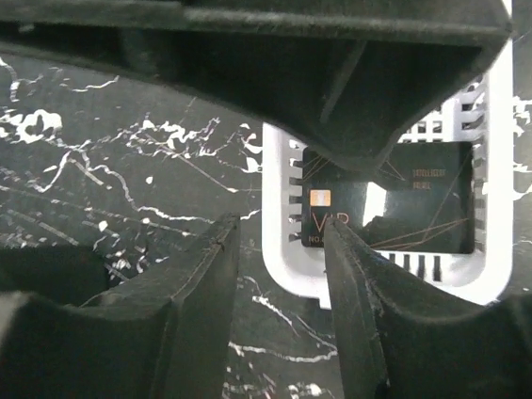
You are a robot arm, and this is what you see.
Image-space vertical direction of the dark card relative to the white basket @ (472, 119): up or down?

Down

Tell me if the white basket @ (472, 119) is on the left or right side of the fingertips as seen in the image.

Right

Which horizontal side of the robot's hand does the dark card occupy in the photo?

Right

